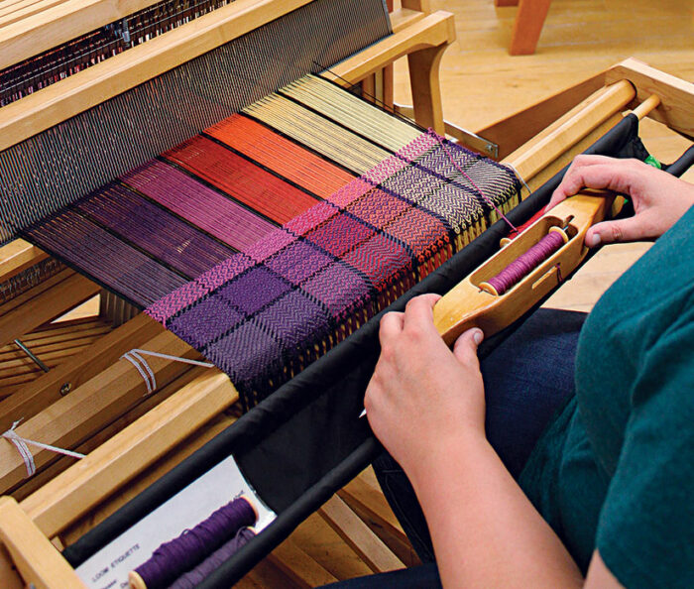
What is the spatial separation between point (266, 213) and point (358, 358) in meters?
0.31

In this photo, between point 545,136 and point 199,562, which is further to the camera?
point 545,136

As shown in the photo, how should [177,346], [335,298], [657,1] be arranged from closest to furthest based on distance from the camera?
[335,298] < [177,346] < [657,1]

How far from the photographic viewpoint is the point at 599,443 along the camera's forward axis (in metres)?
0.56

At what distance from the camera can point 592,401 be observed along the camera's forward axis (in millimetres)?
554

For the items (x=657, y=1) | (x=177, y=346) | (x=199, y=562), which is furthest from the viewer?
(x=657, y=1)

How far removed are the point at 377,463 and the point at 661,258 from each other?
558mm

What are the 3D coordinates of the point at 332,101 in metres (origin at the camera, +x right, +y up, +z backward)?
(-0.02, 0.33, -1.20)

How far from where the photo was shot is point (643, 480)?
17.3 inches

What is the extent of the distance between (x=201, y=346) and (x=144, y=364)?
0.20 m

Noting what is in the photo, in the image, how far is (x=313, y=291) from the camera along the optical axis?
905 mm

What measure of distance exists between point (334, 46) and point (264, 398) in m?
0.75

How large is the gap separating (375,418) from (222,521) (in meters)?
0.19

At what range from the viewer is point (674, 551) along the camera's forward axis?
0.43 meters

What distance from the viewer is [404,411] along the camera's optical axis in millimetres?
719

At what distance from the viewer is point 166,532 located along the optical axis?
0.69m

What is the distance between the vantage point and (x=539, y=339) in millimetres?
1037

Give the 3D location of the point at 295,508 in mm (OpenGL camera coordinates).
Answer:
(-53, -224, -739)

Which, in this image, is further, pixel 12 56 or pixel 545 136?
pixel 545 136

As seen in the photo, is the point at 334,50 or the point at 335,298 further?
the point at 334,50

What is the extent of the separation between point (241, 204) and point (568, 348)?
0.52 metres

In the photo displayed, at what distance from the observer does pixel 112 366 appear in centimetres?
100

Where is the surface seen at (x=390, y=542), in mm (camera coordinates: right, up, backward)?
(85, -488, -1386)
